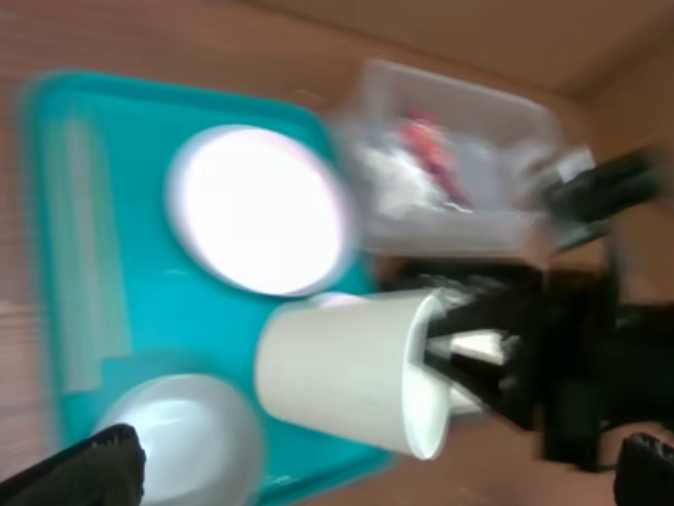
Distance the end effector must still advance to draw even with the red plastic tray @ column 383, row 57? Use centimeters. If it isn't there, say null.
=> null
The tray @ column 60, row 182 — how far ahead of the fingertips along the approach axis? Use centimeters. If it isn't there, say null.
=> 33.6 cm.
